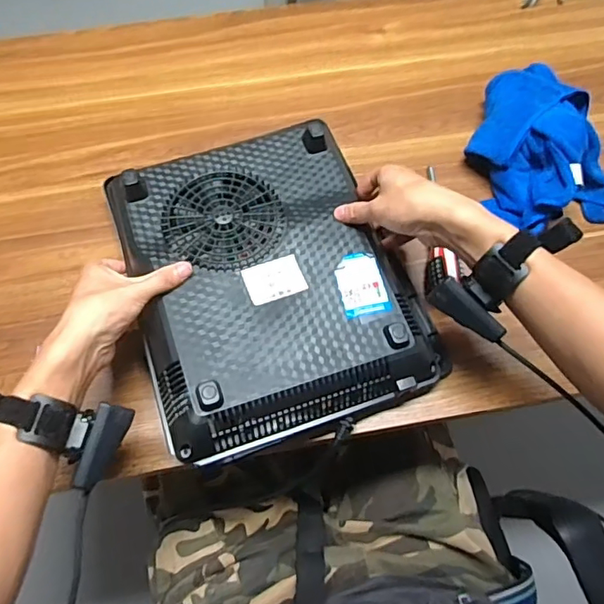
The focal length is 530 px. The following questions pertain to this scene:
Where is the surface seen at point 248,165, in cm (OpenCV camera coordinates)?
(-5.9, -15.0, 58.4)

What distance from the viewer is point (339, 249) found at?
1.745 ft

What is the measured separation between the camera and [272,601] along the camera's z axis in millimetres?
603

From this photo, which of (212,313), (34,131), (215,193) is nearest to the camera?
(212,313)

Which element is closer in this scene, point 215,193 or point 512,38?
point 215,193

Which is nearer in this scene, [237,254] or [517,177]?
[237,254]

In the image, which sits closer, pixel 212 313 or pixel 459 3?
pixel 212 313

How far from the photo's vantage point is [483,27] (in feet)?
2.469

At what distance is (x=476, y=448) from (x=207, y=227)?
70.8 cm

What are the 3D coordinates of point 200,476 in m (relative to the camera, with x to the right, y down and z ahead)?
(-0.129, 0.222, 0.676)

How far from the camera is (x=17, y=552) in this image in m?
0.373

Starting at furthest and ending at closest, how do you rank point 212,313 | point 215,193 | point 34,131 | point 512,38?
point 512,38, point 34,131, point 215,193, point 212,313

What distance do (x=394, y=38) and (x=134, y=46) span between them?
0.356m

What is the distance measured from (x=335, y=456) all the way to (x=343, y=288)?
30.1 cm

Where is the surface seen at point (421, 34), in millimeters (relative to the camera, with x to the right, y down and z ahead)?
(166, -372, 735)

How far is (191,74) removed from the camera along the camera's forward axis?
0.699 metres

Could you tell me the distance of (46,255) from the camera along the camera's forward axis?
596mm

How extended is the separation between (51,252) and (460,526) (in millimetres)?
568

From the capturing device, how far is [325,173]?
1.918ft

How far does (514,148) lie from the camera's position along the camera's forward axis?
594 mm

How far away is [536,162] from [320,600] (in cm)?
54.6

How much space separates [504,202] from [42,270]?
52.7cm

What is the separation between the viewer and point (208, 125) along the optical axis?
67.1 centimetres
